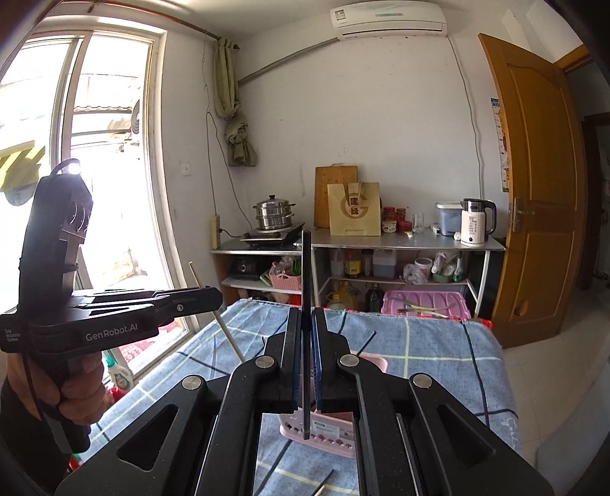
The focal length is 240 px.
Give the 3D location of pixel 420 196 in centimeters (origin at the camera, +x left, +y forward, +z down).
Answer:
(-78.6, 140.4, -40.3)

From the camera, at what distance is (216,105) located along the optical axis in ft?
4.642

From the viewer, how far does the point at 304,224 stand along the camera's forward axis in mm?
1741

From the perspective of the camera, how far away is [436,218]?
1395mm

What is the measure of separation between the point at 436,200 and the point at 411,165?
0.290m

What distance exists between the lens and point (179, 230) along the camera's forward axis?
1334 mm

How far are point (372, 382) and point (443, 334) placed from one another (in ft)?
1.772

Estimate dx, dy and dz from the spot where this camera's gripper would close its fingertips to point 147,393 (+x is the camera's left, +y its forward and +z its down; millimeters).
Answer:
(348, 242, 268)

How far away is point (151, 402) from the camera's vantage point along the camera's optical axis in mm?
348

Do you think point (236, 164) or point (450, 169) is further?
point (236, 164)

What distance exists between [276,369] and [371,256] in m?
1.552

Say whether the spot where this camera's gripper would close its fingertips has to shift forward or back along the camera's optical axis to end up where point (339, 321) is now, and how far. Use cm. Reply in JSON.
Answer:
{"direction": "forward", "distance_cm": 47.0}

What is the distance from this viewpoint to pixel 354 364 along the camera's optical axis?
76 millimetres

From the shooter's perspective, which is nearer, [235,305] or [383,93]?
[235,305]

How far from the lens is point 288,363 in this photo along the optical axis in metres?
0.080

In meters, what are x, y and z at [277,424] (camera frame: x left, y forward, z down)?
(0.044, 0.326, 0.288)

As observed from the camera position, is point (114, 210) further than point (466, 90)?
Yes

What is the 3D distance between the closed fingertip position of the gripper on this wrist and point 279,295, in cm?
165.2

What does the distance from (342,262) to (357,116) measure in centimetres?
104.3

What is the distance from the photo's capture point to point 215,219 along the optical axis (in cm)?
153.7

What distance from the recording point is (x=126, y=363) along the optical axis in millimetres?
973

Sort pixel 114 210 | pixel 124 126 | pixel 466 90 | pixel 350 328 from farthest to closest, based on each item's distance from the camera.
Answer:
pixel 114 210 > pixel 124 126 > pixel 466 90 > pixel 350 328

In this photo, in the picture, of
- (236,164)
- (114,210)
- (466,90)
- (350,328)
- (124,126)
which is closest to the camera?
(350,328)

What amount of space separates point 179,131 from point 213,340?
134.2 cm

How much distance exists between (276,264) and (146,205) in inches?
38.14

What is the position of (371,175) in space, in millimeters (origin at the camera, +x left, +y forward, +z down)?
(-467, 1496, -554)

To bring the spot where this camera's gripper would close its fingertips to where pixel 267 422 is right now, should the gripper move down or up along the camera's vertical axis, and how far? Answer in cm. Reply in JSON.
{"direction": "down", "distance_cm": 25.1}
